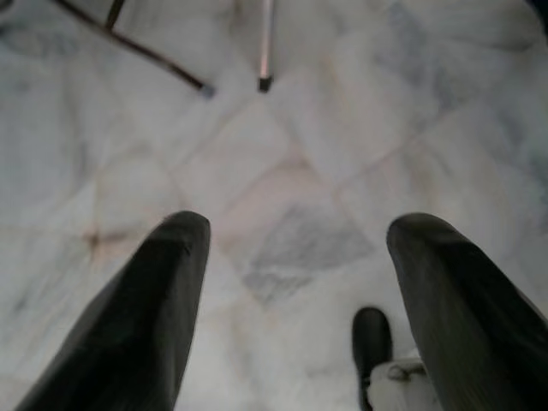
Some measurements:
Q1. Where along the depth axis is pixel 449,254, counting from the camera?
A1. 0.072 m

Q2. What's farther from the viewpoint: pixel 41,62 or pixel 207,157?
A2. Pixel 41,62

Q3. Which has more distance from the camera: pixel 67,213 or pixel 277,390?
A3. Pixel 67,213

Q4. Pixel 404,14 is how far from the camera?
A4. 0.793 m

